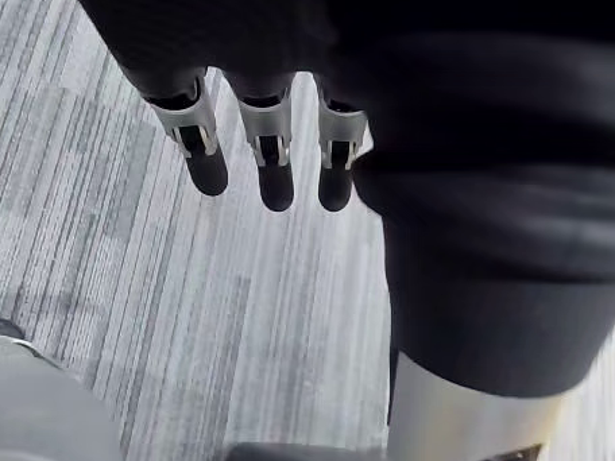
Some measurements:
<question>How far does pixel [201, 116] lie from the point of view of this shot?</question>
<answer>Approximately 150 millimetres.</answer>
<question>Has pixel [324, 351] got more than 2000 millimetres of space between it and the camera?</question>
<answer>No</answer>
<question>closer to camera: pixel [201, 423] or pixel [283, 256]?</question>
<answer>Pixel [201, 423], I think.</answer>
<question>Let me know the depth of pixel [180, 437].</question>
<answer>Depth: 535 millimetres.</answer>
